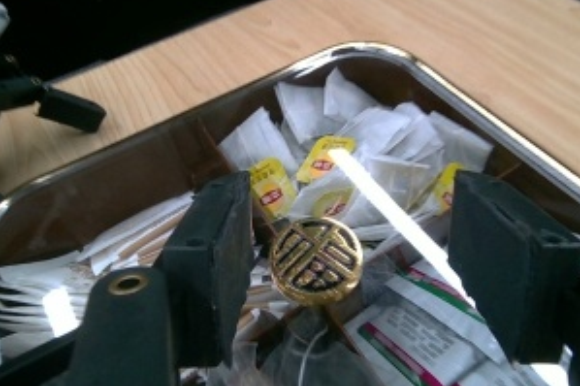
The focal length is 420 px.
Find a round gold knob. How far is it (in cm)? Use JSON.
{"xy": [319, 260], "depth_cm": 14.8}
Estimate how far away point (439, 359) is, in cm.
15.7
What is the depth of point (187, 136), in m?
0.238
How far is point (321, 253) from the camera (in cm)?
15.0
